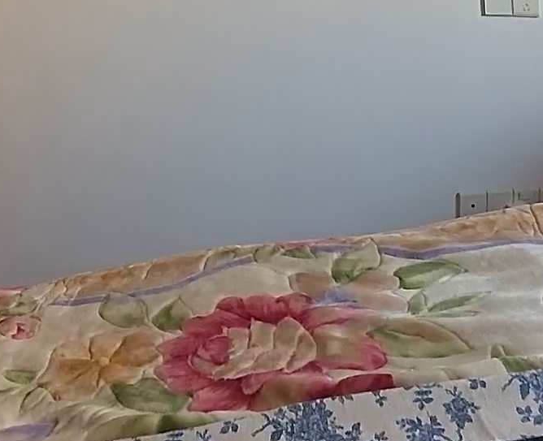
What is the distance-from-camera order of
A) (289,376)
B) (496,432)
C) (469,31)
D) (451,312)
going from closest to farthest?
(496,432) → (289,376) → (451,312) → (469,31)

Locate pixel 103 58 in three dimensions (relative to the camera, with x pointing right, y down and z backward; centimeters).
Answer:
(-46.9, -45.6, -159.4)

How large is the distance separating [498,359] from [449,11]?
1.255 m

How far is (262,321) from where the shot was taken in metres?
0.761

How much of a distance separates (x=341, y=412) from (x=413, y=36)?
4.294ft

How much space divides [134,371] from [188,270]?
0.842 feet

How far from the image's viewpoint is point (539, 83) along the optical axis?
1609 mm

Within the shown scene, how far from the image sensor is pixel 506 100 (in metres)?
1.627

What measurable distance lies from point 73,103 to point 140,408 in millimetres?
1223

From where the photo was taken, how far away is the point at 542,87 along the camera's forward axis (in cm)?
161.3

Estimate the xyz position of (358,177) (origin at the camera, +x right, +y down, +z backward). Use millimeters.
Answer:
(242, -123, -1695)

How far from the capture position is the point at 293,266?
88.5cm

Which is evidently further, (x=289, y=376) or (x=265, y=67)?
(x=265, y=67)

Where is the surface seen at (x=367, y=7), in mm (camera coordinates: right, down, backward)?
(239, -584, -1564)

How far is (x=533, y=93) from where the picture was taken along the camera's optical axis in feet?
5.319

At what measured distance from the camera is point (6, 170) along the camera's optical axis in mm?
1671

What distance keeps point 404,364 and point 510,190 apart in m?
1.238

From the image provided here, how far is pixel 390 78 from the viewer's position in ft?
5.306

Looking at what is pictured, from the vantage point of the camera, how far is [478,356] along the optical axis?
24.31 inches

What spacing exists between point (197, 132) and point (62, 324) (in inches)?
36.34

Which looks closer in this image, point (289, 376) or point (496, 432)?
point (496, 432)

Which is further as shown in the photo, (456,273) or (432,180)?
(432,180)

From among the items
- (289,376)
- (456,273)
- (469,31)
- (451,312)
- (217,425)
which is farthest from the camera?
(469,31)
